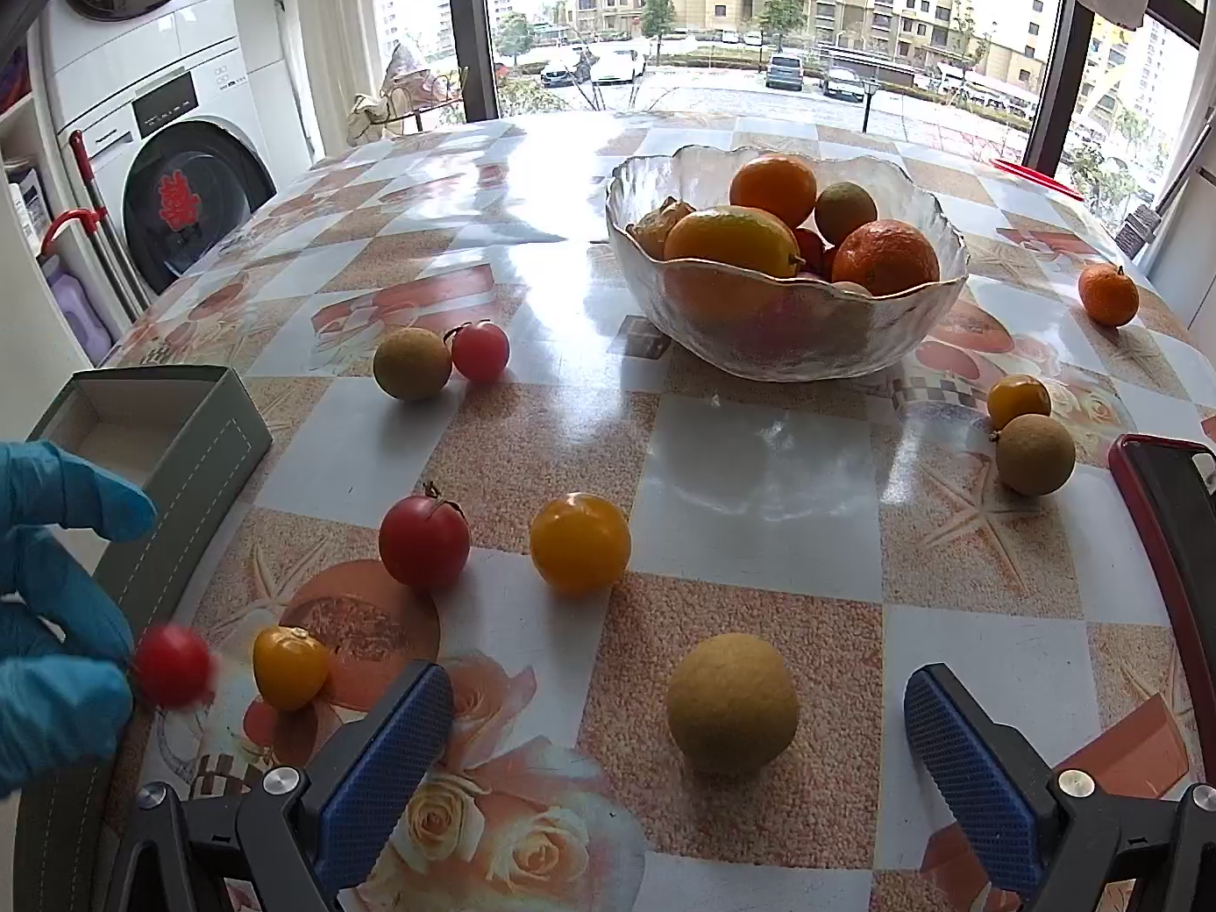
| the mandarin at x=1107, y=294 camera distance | 19.9cm |
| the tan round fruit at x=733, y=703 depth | 8.9cm |
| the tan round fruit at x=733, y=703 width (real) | 2.5cm |
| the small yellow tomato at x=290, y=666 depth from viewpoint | 9.9cm |
